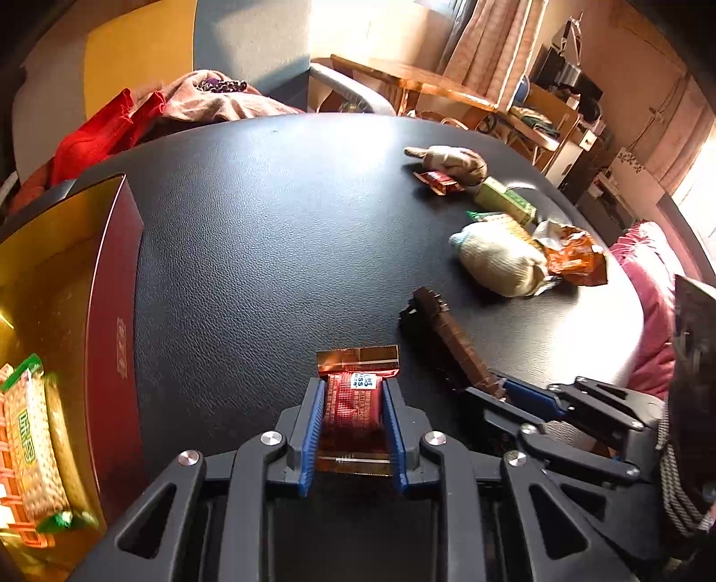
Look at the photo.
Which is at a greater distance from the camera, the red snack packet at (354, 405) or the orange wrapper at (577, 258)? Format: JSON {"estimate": "orange wrapper"}
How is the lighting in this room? Bright, uneven sunlight with glare
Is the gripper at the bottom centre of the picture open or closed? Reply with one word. Closed
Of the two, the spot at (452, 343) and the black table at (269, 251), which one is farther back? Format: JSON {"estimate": "black table"}
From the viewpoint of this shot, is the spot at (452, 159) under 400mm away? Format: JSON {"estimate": true}
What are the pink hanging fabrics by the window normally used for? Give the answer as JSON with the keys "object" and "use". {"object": "curtains", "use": "covering a window to block light and give privacy"}
